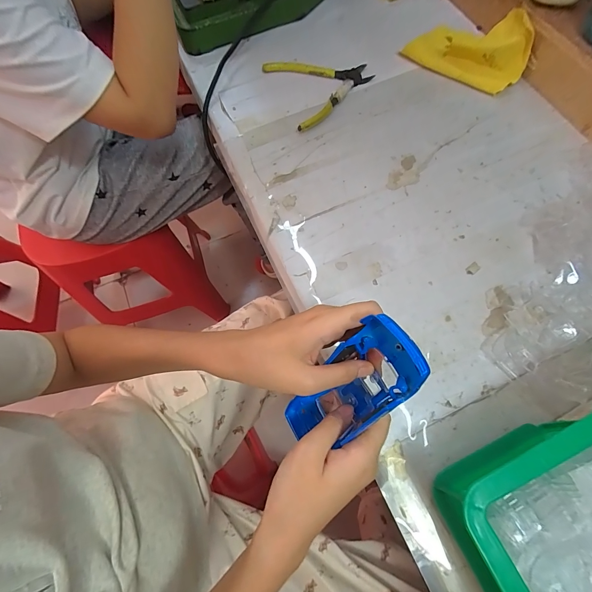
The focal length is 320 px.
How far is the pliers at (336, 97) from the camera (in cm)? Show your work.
Edges: (262, 65), (367, 65)
True size parallel to the image plane ≈ 14.8 cm
Size in the image = 367 − 262 = 105 px
Depth = focal length × true size / size in the image = 320 × 14.8 / 105 = 45.1 cm
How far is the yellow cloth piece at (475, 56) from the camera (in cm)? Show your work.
Edges: (400, 54), (532, 24)
True size parallel to the image plane ≈ 19.0 cm
Size in the image = √((532 − 400)² + (54 − 24)²) = 135 px
Depth = focal length × true size / size in the image = 320 × 19.0 / 135 = 45.0 cm
